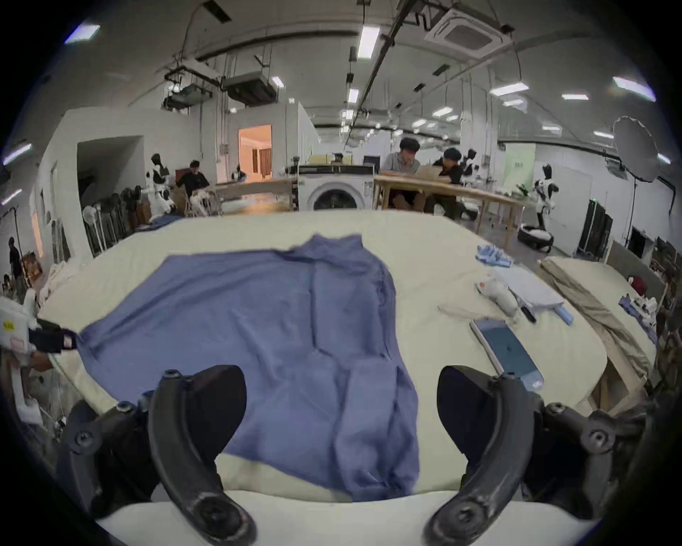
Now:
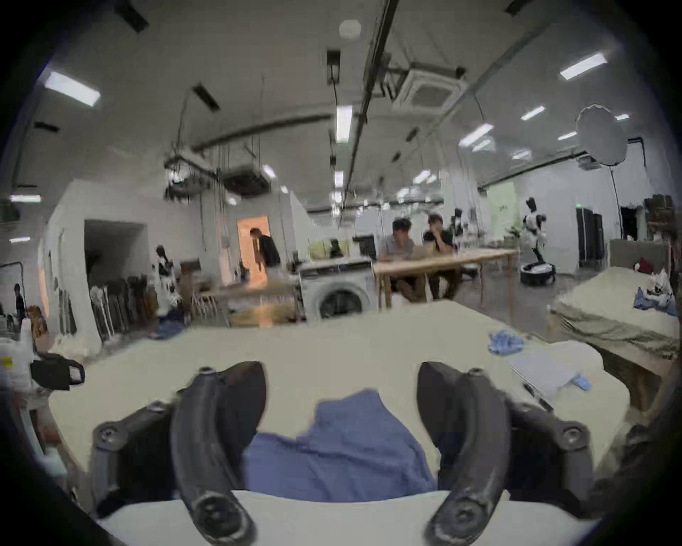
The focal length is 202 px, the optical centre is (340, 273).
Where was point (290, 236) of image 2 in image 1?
[293, 145]
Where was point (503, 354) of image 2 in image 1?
[490, 264]
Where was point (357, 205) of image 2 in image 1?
[369, 127]
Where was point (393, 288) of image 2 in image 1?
[390, 200]
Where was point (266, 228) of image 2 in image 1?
[268, 138]
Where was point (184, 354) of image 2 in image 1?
[173, 237]
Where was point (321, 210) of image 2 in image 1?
[329, 125]
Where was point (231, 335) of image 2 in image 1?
[222, 220]
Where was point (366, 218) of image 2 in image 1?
[375, 141]
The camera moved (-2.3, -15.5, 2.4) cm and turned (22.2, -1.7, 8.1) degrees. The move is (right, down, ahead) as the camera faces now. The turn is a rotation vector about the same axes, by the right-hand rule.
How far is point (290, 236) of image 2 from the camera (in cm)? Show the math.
In image 1: (293, 145)
Lens distortion: too large to triangulate
Depth ≈ 630.8 cm
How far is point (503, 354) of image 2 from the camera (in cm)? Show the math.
In image 1: (490, 264)
Lens distortion: too large to triangulate
Depth ≈ 47.4 cm
